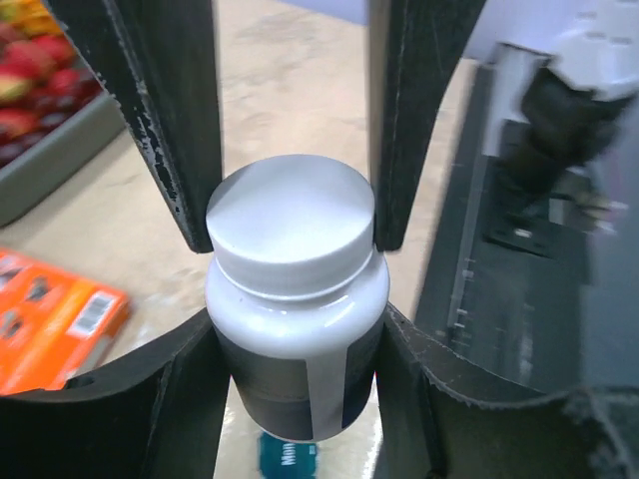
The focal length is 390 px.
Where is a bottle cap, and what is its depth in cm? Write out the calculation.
Position in the image: (290, 219)
Endpoints: (208, 227), (372, 227)
Size in pixels = 372 - 208 = 164 px
True size ≈ 3.7 cm
Depth = focal length * true size / size in pixels = 390 * 3.7 / 164 = 8.8 cm
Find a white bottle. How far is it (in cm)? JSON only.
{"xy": [298, 274], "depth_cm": 8.2}
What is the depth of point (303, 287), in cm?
8.5
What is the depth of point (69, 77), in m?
0.416
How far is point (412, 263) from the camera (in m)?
0.384
